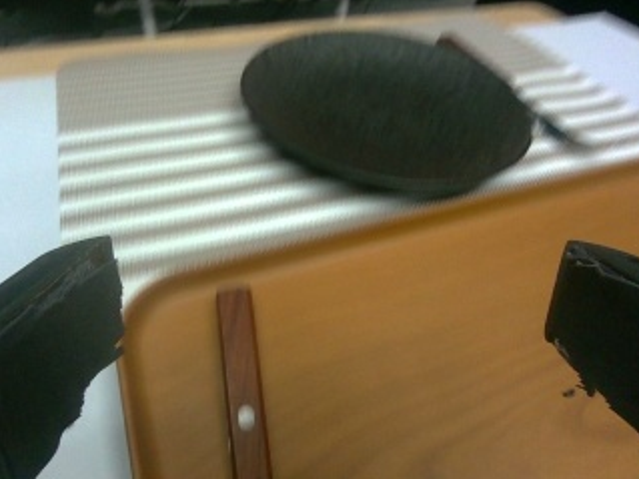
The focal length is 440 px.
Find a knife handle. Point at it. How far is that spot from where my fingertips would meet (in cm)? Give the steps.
Where the fingertips would meet: pixel (329, 267), depth ~ 11.4 cm
Knife handle: pixel (243, 389), depth ~ 17.2 cm
Forward = object depth - fingertip depth = 17.2 - 11.4 = 5.8 cm
Right of the fingertips ~ -2.9 cm
Down from the fingertips ~ 5.2 cm
Total distance = sqrt(forward**2 + right**2 + down**2) = sqrt(5.8**2 + (-2.9)**2 + 5.2**2) = 8.3 cm
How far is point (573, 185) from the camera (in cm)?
28.1
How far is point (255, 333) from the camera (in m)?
0.194
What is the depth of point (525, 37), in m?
0.458
